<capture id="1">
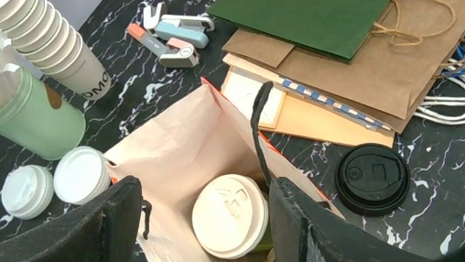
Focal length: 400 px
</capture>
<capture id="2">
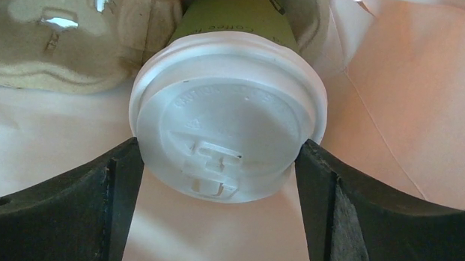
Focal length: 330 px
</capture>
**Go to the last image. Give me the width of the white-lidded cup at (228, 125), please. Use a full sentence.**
The true width of the white-lidded cup at (228, 125) is 81 mm.

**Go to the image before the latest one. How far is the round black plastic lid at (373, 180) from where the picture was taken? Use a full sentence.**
The round black plastic lid at (373, 180) appears at a camera distance of 477 mm.

